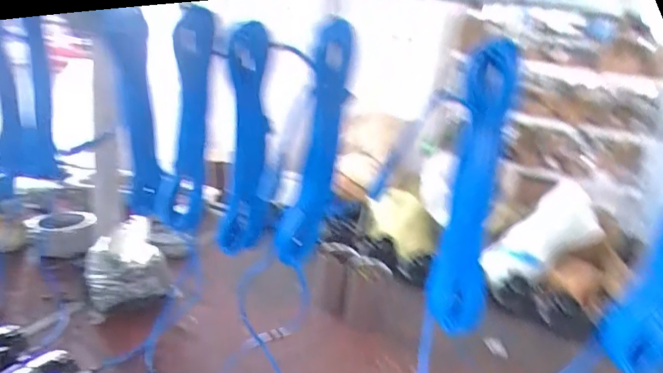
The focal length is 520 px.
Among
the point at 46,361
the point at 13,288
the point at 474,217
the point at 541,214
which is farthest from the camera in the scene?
the point at 541,214

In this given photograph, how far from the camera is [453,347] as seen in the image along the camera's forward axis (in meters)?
0.999

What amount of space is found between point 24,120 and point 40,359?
39.6 centimetres

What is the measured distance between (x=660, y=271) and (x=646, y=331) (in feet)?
0.243

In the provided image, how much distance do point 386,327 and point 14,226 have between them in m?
0.888

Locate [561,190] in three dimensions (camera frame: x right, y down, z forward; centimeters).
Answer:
(109.8, 1.9, 248.5)

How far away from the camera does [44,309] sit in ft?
3.595

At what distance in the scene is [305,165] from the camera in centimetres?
76.7

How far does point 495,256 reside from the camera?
105.50 inches

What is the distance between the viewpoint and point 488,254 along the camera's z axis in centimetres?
268.4

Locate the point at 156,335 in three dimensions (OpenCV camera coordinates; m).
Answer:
(-0.357, 0.303, 1.057)

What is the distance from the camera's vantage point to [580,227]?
8.361 ft

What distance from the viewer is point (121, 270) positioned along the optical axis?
3.634ft

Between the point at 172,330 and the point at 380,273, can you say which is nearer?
the point at 172,330

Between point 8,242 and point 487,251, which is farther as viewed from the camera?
point 487,251

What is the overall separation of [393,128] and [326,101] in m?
1.915

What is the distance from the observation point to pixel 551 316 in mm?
1299

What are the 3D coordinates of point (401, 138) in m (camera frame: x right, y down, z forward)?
(0.354, -0.243, 2.618)

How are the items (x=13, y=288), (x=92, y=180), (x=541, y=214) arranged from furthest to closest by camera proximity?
(x=541, y=214)
(x=92, y=180)
(x=13, y=288)

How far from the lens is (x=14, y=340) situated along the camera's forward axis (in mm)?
864

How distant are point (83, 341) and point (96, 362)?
0.079 m

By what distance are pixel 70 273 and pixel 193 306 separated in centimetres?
26.4

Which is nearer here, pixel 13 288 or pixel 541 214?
pixel 13 288
